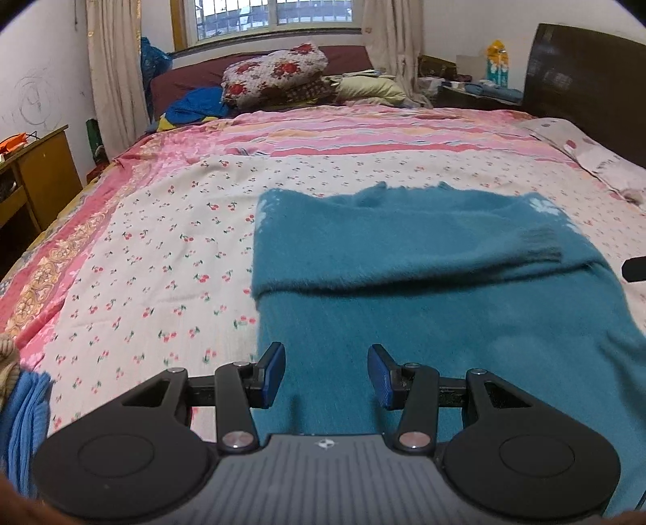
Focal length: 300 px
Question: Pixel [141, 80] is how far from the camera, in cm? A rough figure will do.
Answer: It's 146 centimeters away.

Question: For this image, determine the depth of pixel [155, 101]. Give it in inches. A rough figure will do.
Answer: It's about 63 inches away.

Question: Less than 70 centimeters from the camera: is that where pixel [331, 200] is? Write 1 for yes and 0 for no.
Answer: 1

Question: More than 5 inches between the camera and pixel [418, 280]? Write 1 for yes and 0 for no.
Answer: 1

